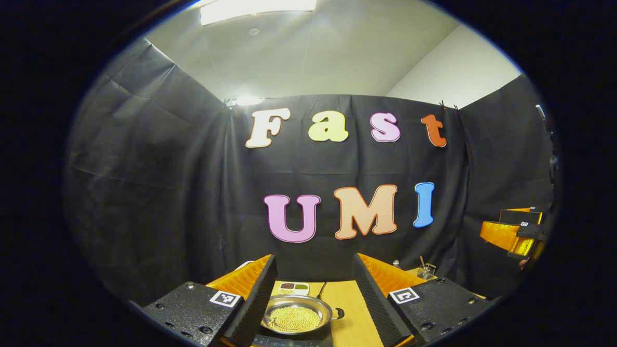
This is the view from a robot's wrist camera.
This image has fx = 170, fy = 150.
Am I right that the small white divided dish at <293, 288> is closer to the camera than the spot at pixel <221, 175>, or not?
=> yes
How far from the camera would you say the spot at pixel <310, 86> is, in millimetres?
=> 2349 mm
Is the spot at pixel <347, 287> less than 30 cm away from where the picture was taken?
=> no
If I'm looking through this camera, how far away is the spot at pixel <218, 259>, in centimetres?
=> 74.7 cm
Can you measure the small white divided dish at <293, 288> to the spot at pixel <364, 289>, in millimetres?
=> 789 mm
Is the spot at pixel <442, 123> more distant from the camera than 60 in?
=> no
